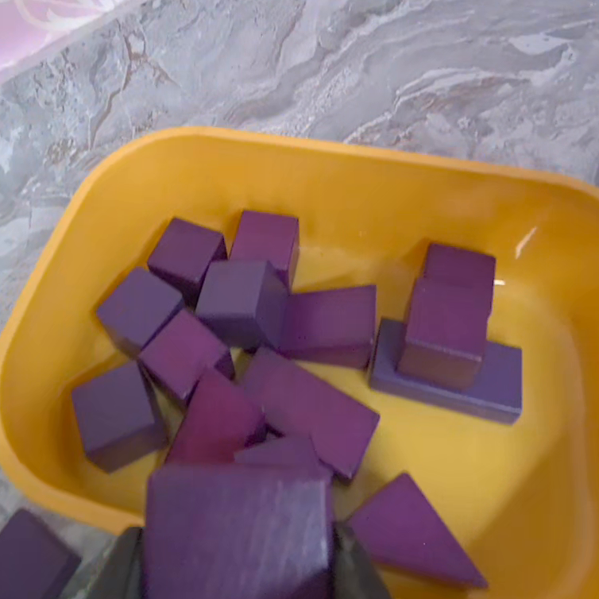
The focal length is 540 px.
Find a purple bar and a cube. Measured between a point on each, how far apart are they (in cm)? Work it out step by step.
Purple bar: pixel (331, 318), depth ≈ 24.3 cm
Cube: pixel (18, 579), depth ≈ 20.7 cm
Gap across the image ≈ 15.6 cm
Depth gap = 24.3 - 20.7 = 3.6 cm
Straight-line distance = √(gap across the image² + depth gap²) = √(15.6² + 3.6²) = 16.0 cm
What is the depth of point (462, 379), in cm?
21.6
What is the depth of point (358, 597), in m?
0.07
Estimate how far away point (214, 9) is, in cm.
41.9
